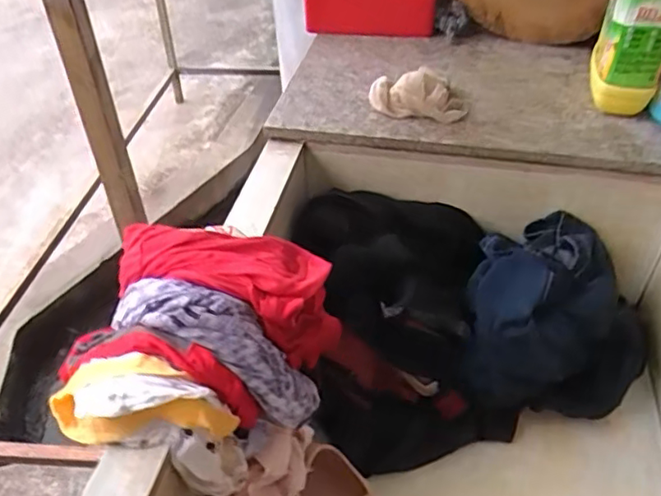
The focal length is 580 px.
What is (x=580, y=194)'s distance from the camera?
69.1cm

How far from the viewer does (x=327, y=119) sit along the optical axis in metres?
0.704

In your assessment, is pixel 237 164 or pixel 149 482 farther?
pixel 237 164

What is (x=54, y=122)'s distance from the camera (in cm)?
246.9

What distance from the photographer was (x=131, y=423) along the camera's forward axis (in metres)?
0.416

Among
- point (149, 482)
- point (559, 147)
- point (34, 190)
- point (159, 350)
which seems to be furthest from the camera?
point (34, 190)

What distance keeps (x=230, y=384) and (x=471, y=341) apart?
291 mm

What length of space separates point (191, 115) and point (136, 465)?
2217 millimetres

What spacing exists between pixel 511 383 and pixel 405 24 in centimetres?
58.7

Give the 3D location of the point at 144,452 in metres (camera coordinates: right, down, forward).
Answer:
(-0.134, 0.147, 0.417)

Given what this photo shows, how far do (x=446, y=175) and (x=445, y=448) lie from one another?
31.9 centimetres

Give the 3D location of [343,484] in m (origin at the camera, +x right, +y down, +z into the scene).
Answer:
(0.013, 0.239, 0.581)

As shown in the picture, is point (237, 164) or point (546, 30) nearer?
point (546, 30)

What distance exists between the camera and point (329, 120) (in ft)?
2.307

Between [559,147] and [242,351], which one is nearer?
[242,351]

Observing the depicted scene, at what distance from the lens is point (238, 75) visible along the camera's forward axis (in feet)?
8.708

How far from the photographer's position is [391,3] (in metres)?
0.909

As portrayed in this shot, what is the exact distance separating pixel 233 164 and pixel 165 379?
181.5cm

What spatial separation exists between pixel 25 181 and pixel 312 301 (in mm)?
2037

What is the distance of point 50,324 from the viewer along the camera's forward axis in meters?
1.760

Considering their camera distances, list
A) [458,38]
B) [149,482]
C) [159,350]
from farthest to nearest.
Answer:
[458,38]
[159,350]
[149,482]

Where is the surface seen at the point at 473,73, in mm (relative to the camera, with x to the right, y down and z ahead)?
(201, -245, 816)

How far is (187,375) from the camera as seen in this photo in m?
0.436
